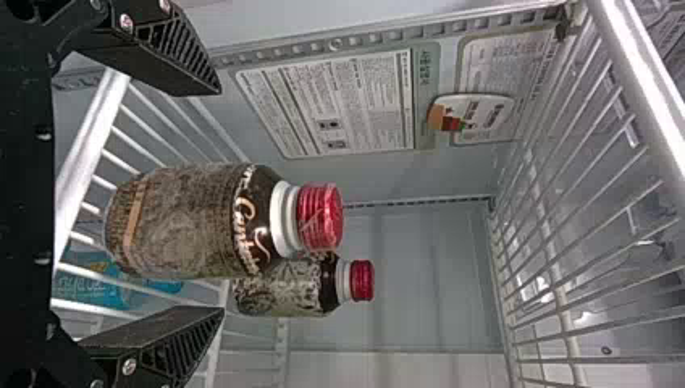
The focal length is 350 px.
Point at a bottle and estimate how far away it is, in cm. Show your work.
Location: (212, 220)
Endpoints: (221, 163), (224, 276)
Size in the image = √((224 − 221)² + (276 − 163)²) = 113 px
Actual size ≈ 6.2 cm
Distance from the camera = focal length × actual size / size in the image = 350 × 6.2 / 113 = 19.2 cm
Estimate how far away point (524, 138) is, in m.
0.315
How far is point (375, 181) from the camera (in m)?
0.435
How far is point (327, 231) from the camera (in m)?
0.184
